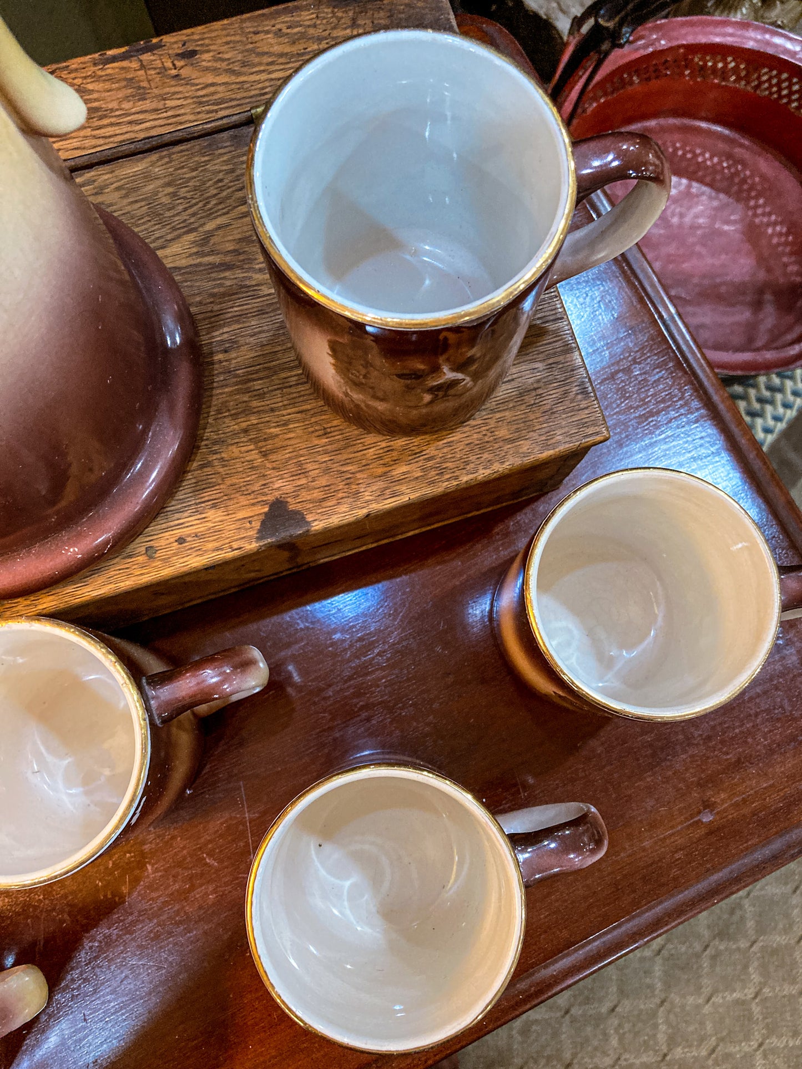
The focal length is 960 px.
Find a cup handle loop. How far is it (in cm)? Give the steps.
Pixel: (623, 214)
Edges: (563, 281), (644, 133)
Apparent span = sqrt((644 - 563)**2 + (281 - 133)**2) = 169 px
Real span ~ 4.8 cm
Depth = focal length * real span / apparent span = 960 * 4.8 / 169 = 27.3 cm
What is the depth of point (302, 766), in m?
0.330
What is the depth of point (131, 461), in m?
0.289
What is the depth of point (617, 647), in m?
0.355
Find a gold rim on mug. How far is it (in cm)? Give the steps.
Pixel: (442, 318)
Edges: (246, 192), (567, 231)
Apparent span = sqrt((567 - 246)**2 + (231 - 192)**2) = 323 px
Real span ~ 7.9 cm
Depth = focal length * real span / apparent span = 960 * 7.9 / 323 = 23.5 cm
